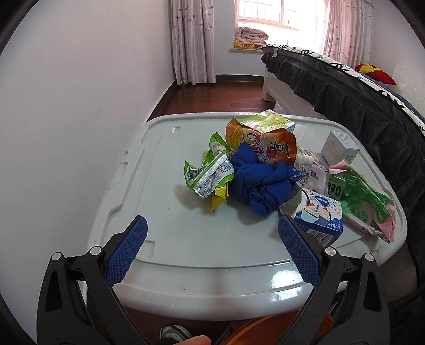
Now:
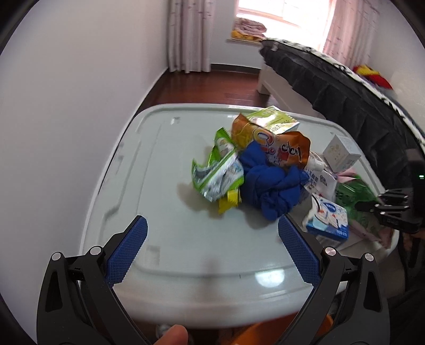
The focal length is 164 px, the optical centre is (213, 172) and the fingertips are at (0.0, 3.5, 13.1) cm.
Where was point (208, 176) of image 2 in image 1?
[199, 175]
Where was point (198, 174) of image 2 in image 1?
[191, 174]
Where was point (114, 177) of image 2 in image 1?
[119, 181]
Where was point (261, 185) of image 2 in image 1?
[248, 181]
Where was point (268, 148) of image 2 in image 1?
[257, 147]
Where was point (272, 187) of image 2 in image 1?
[259, 183]
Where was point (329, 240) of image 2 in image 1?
[321, 234]
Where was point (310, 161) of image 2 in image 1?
[298, 156]
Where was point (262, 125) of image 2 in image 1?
[252, 127]
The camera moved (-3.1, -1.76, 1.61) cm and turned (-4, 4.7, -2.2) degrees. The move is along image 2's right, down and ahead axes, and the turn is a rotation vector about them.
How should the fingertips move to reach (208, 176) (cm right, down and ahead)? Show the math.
Same point in image 1: (199, 175)
Lens distortion: small
Corrected for the turn = (199, 175) rotated by (4, -4.7, 2.2) degrees = (185, 163)
Shift in x = 185 − 208 = -23 px
Pixels from centre = 185 − 213 = -28 px
Depth = (focal length × move right − pixels from centre × move ahead) ÷ shift = (164 × (-3.1) − (-28) × 1.61) ÷ (-23) = (-508.4 − (-45.08)) ÷ (-23) = -463.32 ÷ (-23) = 20.1 cm
Right of the camera = (x − centre x) × depth ÷ focal length = (208 − 213) × 20.1 ÷ 164 = -0.6 cm
Down from the camera = (y − centre y) × depth ÷ focal length = (176 − 172) × 20.1 ÷ 164 = 0.5 cm
From the fingertips = (right, down, depth) − fingertips = (-0.6, 0.5, 20.1) − (0.0, 3.5, 13.1) = (-0.6, -3.0, 7.0) cm
Between the fingers? no
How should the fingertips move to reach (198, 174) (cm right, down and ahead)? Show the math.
Same point in image 1: (191, 174)
Lens distortion: small
Corrected for the turn = (191, 174) rotated by (4, -4.7, 2.2) degrees = (177, 161)
Shift in x = 177 − 198 = -21 px
Pixels from centre = 177 − 213 = -36 px
Depth = (focal length × move right − pixels from centre × move ahead) ÷ shift = (164 × (-3.1) − (-36) × 1.61) ÷ (-21) = (-508.4 − (-57.96)) ÷ (-21) = -450.44 ÷ (-21) = 21.4 cm
Right of the camera = (x − centre x) × depth ÷ focal length = (198 − 213) × 21.4 ÷ 164 = -2.0 cm
Down from the camera = (y − centre y) × depth ÷ focal length = (174 − 172) × 21.4 ÷ 164 = 0.3 cm
From the fingertips = (right, down, depth) − fingertips = (-2.0, 0.3, 21.4) − (0.0, 3.5, 13.1) = (-2.0, -3.2, 8.3) cm
Between the fingers? no
